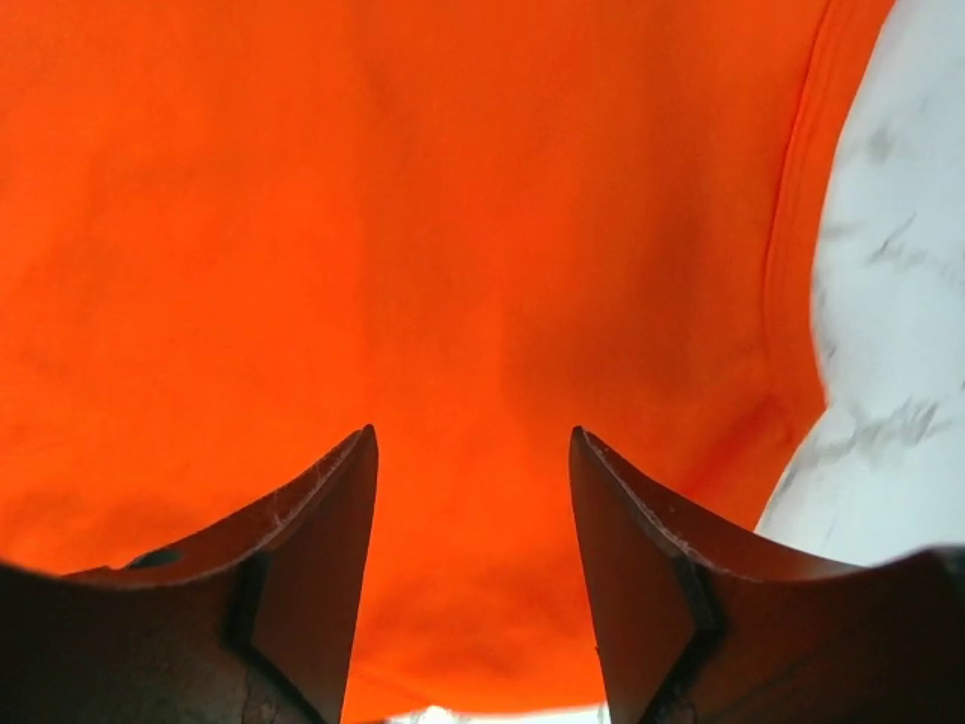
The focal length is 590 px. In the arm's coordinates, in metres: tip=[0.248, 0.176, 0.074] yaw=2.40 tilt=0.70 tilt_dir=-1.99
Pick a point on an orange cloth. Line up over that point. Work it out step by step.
Orange cloth: at (424, 227)
Where the gripper would land: (517, 391)
Error right in the picture ~ -0.032 m
Error up in the picture ~ 0.056 m
Picture right, in the arm's axes = (cos(yaw), sin(yaw)) = (cos(2.40), sin(2.40)) = (-0.737, 0.675)
Picture up, in the arm's axes = (-sin(yaw), cos(yaw)) = (-0.675, -0.737)
Move = error right * picture right + error up * picture up = -0.032 * (-0.737, 0.675) + 0.056 * (-0.675, -0.737) = (-0.014, -0.063) m
Target = tip + move = (0.248, 0.176) + (-0.014, -0.063) = (0.234, 0.113) m
Length of the move = sqrt((-0.014)**2 + (-0.063)**2) = 0.065 m
Lined up to begin with (within 0.02 m)? 0.065 >= 0.02, so no
